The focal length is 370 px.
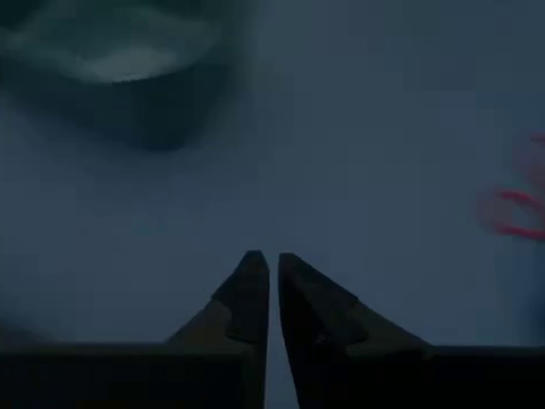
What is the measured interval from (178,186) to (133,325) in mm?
89

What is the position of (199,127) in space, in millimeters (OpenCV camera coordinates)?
(-52, -54, 258)

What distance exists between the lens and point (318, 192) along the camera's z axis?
0.784 feet

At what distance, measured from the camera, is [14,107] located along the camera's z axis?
259 millimetres

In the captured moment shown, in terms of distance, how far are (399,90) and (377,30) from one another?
0.213 feet

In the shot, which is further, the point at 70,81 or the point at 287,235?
the point at 287,235

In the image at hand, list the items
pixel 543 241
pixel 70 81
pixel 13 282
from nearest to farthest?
pixel 70 81, pixel 13 282, pixel 543 241

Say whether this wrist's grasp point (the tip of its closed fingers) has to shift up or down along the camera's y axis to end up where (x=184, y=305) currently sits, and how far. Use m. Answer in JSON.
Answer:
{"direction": "down", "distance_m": 0.037}

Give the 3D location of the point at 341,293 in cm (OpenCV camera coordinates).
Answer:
(1.4, 1.9, 8.0)

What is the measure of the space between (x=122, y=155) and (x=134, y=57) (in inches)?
3.61

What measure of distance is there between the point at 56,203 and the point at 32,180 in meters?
0.028

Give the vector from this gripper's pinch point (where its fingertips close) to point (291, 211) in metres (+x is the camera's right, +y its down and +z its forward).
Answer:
(0.010, -0.015, 0.122)

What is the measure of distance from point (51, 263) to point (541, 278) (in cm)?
28.6

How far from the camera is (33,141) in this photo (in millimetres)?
246

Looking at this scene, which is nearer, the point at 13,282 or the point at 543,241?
the point at 13,282

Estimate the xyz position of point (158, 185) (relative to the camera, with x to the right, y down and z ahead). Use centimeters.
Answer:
(-7.5, -1.2, 23.6)

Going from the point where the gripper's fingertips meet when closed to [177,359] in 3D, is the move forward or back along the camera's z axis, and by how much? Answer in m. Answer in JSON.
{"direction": "back", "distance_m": 0.076}

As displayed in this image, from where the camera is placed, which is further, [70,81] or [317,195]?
[317,195]

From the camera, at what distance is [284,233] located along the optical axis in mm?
226

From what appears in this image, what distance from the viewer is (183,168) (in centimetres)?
24.2

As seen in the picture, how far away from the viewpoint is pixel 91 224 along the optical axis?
0.727 feet

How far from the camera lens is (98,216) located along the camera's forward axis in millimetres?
224

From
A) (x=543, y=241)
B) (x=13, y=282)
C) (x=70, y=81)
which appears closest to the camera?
(x=70, y=81)

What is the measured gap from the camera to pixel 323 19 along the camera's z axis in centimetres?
31.2

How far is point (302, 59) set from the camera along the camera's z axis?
29.0 cm

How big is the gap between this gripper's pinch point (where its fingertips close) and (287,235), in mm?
115

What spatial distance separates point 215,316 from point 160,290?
15.2 centimetres
